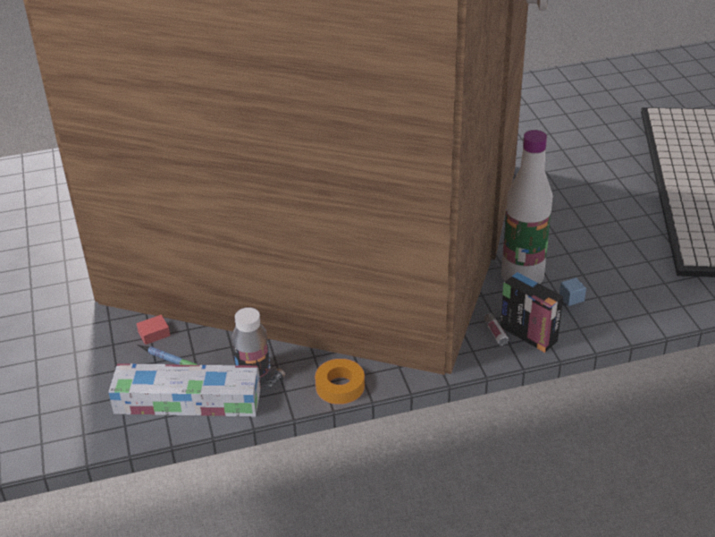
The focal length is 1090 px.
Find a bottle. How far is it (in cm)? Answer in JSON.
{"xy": [251, 343], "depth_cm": 134.2}
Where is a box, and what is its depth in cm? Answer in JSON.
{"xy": [185, 389], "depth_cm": 133.2}
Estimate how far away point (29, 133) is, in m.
3.128
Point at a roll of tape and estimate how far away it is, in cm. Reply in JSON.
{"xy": [340, 390], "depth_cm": 135.3}
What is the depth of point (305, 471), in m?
2.146
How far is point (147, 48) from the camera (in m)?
1.220
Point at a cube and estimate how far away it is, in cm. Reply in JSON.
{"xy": [572, 291], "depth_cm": 147.7}
